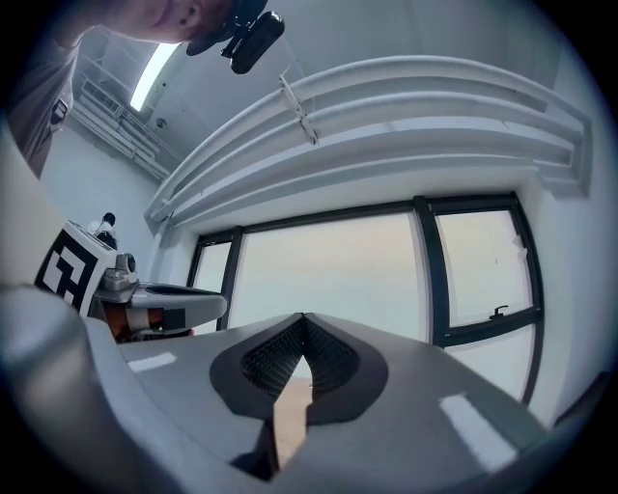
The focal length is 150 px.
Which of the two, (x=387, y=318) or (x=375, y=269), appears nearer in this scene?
(x=387, y=318)

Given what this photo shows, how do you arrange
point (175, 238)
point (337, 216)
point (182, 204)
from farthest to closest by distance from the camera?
point (175, 238), point (182, 204), point (337, 216)

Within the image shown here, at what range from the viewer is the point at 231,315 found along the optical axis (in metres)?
1.238

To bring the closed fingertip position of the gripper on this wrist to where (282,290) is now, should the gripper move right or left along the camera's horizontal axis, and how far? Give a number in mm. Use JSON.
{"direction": "left", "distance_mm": 200}

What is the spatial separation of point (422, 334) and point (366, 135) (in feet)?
3.950

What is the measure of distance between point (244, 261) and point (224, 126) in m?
1.155

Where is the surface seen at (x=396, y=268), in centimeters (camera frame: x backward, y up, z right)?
(-82.5, -14.8, 54.4)

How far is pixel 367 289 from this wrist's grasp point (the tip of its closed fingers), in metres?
0.868

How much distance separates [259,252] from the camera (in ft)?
4.425

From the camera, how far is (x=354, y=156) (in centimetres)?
84.8

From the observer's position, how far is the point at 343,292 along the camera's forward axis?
0.914 metres

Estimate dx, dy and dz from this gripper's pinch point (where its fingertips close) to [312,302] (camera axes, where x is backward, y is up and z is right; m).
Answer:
(-0.872, -0.348, 0.031)

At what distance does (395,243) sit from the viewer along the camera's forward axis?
2.875 feet

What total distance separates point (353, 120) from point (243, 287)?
1.521 m

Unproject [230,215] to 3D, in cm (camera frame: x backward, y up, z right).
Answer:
(-126.3, 27.6, -73.6)

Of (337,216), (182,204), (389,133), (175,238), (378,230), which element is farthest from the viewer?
(175,238)

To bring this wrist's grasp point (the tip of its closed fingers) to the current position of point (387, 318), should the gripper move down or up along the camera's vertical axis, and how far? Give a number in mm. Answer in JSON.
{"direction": "down", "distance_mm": 385}

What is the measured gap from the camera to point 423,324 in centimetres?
64.9

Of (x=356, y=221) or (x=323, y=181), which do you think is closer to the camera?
(x=323, y=181)

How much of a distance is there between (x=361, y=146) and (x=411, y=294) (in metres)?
0.961

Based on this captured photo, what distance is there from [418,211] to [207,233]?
7.532 feet

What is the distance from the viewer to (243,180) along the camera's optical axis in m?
1.170

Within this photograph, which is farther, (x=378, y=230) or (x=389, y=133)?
(x=378, y=230)

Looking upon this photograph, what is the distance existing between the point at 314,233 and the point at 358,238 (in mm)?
350

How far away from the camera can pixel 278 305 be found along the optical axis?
3.540 feet

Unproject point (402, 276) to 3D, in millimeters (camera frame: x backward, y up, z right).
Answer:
(-795, -192, 569)

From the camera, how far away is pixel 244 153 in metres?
0.856
